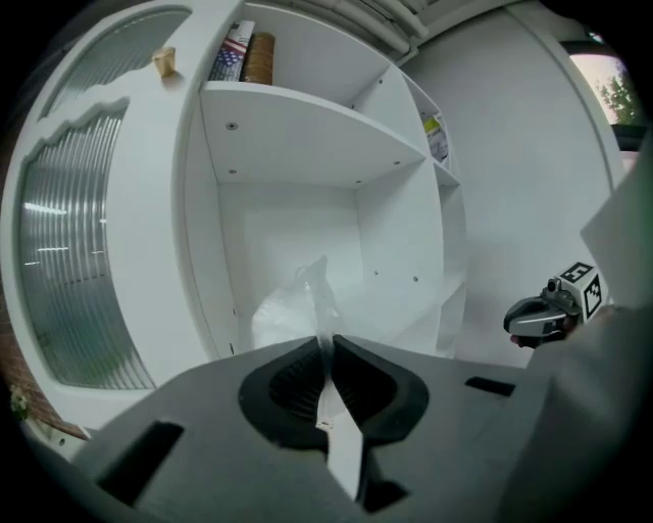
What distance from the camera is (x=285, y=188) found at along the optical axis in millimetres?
348

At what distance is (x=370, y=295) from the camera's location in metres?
0.41

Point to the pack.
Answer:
(289, 308)

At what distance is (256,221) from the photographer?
0.32 meters

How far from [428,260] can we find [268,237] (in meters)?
0.37

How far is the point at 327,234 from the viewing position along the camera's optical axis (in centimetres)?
41.7

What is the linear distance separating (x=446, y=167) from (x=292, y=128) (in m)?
0.48

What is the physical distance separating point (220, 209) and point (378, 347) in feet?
1.18

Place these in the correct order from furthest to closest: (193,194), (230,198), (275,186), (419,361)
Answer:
(275,186)
(230,198)
(193,194)
(419,361)

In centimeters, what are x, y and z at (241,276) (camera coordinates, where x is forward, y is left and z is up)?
(31.3, 18.7, -3.4)

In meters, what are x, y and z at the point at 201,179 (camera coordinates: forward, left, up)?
(0.140, 0.148, 0.097)

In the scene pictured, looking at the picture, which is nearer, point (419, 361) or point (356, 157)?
point (419, 361)

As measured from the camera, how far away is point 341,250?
444 mm

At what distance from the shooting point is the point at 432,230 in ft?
0.96

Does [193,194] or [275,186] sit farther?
[275,186]

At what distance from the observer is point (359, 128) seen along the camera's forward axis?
6.90 inches

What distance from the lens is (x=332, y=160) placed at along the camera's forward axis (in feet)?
0.89

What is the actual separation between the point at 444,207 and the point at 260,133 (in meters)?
0.60
